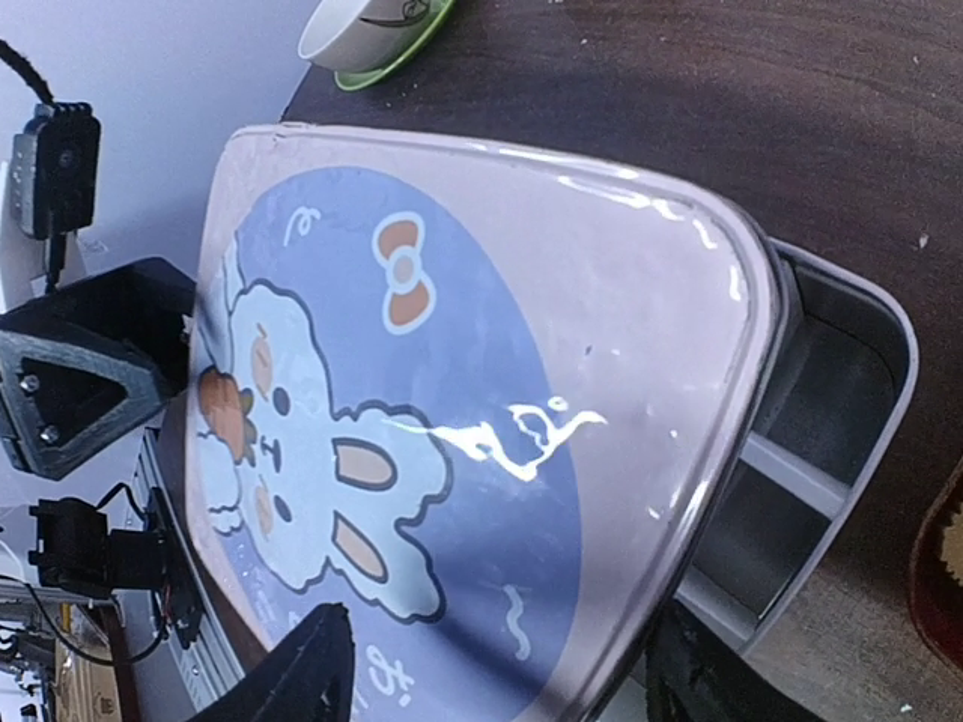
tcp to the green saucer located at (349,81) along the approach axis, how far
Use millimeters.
363 millimeters

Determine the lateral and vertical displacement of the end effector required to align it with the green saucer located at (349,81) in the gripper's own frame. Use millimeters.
117 millimeters to the left, 147 millimeters up

